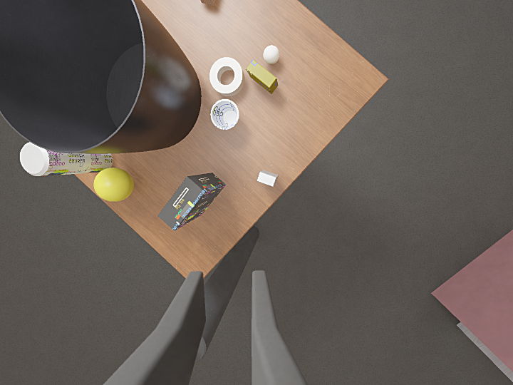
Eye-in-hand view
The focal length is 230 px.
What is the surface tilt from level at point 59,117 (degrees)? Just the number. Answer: 87
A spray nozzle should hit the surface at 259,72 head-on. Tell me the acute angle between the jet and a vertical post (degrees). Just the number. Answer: 0
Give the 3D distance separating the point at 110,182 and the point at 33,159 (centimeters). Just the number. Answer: 10
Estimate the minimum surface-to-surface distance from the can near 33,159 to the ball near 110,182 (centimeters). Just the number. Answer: 1
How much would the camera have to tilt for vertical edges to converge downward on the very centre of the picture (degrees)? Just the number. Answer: 12
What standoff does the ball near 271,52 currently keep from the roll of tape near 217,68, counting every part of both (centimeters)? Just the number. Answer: 4
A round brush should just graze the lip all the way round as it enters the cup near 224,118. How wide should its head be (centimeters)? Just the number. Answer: 5
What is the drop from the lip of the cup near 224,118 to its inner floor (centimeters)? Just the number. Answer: 3
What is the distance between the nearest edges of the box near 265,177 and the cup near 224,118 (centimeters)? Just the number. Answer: 9
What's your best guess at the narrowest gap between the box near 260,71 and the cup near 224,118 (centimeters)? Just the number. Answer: 5
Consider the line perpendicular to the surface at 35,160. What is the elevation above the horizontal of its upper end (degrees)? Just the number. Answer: 90
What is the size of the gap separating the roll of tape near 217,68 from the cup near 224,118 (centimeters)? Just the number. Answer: 2
